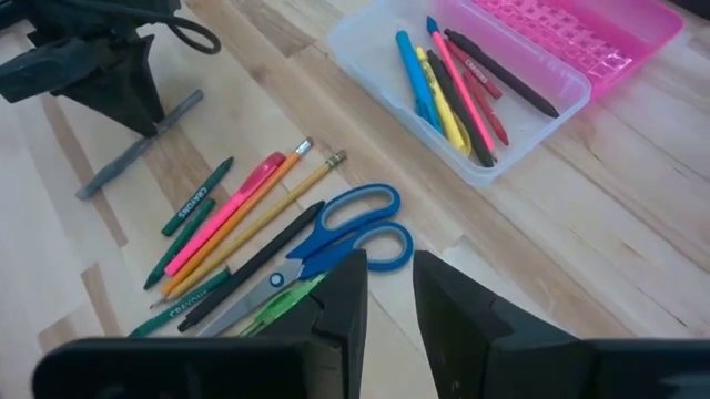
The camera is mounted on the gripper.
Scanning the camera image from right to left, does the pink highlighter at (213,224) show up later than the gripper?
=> yes
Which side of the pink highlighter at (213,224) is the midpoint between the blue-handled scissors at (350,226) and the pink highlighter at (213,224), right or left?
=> right
